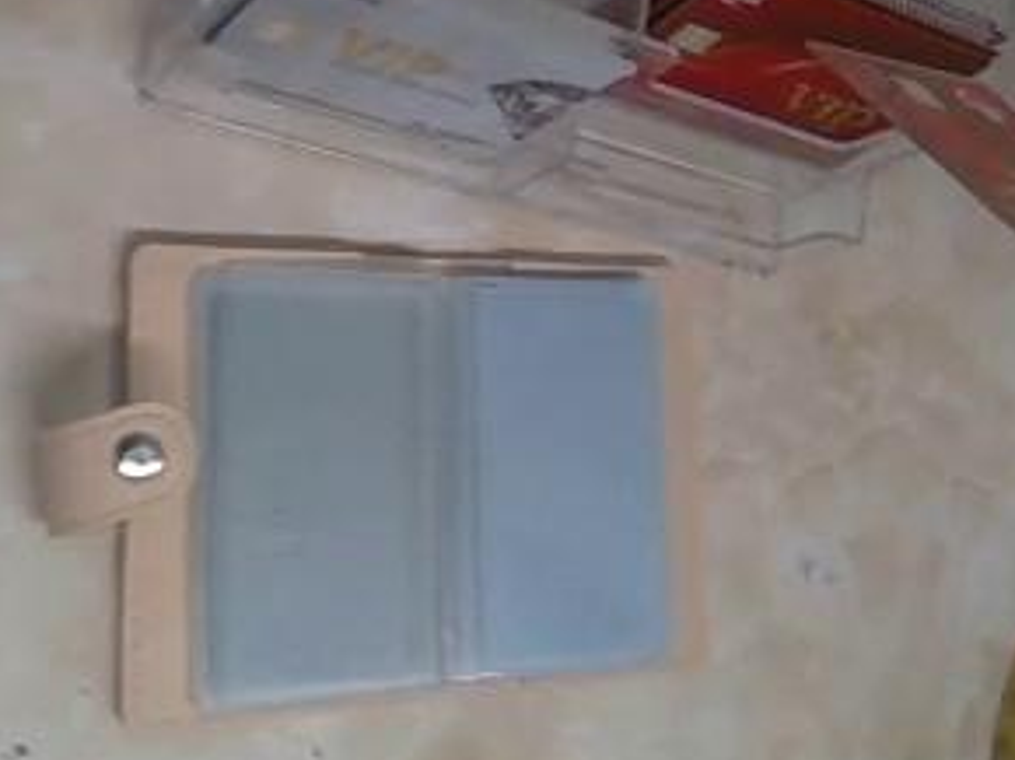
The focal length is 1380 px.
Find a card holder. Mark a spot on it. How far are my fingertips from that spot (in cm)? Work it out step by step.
Where the fingertips would meet: pixel (317, 682), depth ≈ 9.4 cm
Card holder: pixel (425, 481), depth ≈ 32.4 cm
Ahead = object depth − fingertip depth = 32.4 − 9.4 = 23.0 cm
Right of the fingertips ≈ 2.7 cm
Down from the fingertips ≈ 3.6 cm
Total distance = √(ahead² + right² + down²) = √(23.0² + 2.7² + 3.6²) = 23.4 cm
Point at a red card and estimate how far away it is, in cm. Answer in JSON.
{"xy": [953, 117], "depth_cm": 28.4}
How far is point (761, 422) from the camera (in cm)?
38.5
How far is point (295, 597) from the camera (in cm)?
30.6
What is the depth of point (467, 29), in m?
0.297
